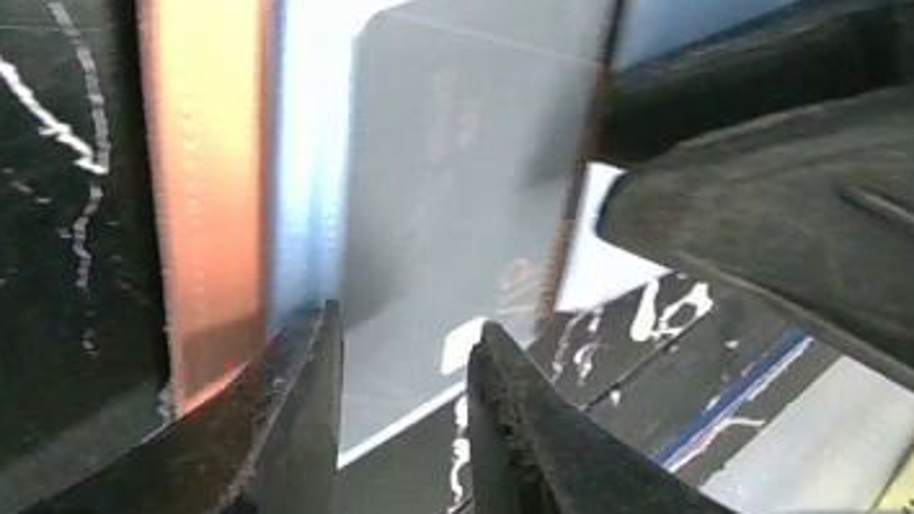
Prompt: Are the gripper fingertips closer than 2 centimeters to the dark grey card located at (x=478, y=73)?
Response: no

